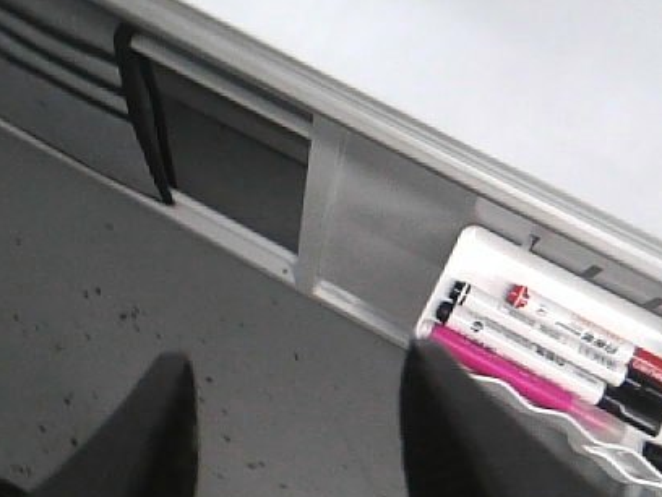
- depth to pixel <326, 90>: 37.7 centimetres
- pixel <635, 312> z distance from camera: 50.0 centimetres
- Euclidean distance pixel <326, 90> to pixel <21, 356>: 92.1 centimetres
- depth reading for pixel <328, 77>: 37.5 centimetres
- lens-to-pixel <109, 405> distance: 113.5 centimetres
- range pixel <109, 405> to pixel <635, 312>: 82.8 centimetres
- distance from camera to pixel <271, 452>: 112.9 centimetres
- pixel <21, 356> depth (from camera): 115.0 centimetres
